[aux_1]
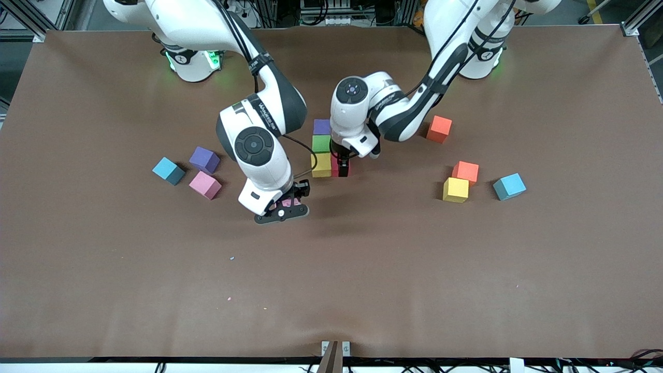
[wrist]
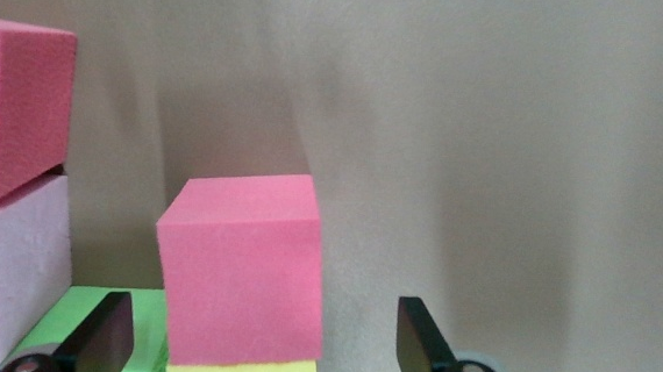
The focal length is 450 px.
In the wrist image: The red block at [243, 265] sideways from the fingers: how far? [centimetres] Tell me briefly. Just about 0.8cm left.
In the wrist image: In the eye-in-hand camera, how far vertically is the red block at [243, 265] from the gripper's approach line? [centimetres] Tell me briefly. Offset is 1.9cm up.
